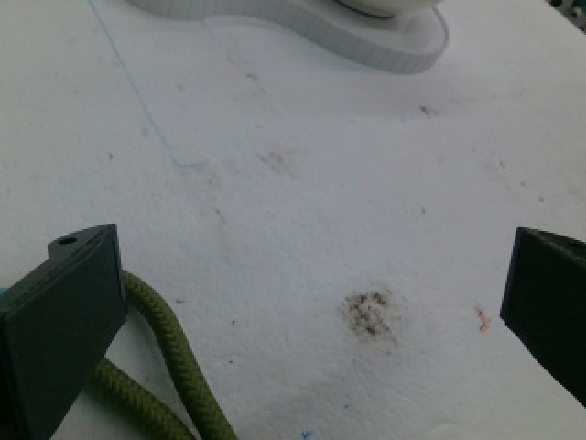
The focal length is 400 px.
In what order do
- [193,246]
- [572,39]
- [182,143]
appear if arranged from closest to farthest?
[193,246] < [182,143] < [572,39]

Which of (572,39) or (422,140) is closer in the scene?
(422,140)

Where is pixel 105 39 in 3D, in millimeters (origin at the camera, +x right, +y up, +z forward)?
(-84, 80, 172)

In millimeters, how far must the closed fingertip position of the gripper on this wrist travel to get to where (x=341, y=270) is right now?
43

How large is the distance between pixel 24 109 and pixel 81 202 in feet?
0.146

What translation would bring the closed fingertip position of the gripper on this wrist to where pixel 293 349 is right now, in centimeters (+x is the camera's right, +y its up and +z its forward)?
(-0.4, -3.3, 1.2)

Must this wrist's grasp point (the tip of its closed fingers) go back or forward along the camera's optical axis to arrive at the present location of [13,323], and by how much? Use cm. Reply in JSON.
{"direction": "back", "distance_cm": 6.3}

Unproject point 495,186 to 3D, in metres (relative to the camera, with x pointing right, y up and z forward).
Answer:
(0.116, 0.019, 0.234)

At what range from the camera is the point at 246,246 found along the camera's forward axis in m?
0.141

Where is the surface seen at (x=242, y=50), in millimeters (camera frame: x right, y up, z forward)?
(-27, 90, 210)

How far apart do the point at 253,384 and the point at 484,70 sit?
0.327m

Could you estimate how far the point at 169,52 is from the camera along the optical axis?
185mm

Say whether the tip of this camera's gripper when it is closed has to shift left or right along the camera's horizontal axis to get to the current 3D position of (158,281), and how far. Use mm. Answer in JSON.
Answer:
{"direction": "left", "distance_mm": 45}

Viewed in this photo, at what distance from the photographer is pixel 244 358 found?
0.118m

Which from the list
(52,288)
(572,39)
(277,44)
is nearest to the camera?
(52,288)

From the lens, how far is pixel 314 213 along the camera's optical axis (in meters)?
0.163

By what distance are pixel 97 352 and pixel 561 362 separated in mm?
89

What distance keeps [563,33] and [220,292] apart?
1.976 feet

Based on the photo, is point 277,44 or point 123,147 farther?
point 277,44

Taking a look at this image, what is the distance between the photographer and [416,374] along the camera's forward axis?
0.457 ft

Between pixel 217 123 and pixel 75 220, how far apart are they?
7.4cm

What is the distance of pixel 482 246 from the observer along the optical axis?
196 mm

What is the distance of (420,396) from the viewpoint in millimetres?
135

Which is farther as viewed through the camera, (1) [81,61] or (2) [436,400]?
(1) [81,61]

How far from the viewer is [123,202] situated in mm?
130

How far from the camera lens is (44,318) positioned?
0.057m

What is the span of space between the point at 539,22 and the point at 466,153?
1.292ft
